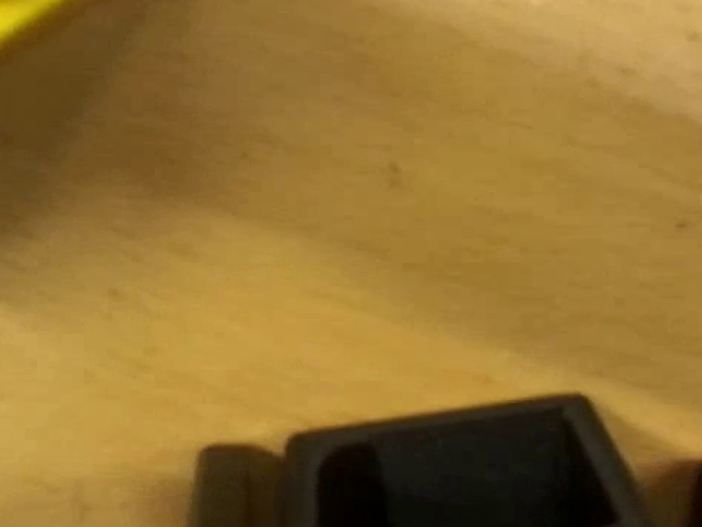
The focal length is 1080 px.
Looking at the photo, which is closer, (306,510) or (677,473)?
(306,510)

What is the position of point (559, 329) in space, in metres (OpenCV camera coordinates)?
(0.029, 0.010, 0.154)

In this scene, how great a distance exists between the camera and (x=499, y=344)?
6.08 inches

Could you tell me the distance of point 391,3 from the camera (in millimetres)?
139

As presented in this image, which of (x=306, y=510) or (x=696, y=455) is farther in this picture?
(x=696, y=455)

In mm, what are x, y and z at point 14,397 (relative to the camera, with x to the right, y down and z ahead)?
(-50, 20, 156)

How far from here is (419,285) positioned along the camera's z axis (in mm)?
151

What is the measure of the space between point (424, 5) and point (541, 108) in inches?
0.80

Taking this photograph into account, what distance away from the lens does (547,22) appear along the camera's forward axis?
0.462ft

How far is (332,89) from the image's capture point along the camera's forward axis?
14.3 cm

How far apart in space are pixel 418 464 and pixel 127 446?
4.4cm

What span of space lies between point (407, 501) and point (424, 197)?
42 mm

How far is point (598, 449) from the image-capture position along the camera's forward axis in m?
0.143

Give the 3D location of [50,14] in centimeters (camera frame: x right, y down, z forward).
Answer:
(-2.6, -2.1, 9.3)

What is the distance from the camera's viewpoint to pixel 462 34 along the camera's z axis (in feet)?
0.463

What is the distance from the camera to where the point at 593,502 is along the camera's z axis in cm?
13.9

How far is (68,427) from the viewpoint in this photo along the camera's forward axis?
6.20 inches

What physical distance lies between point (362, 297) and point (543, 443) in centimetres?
3.2
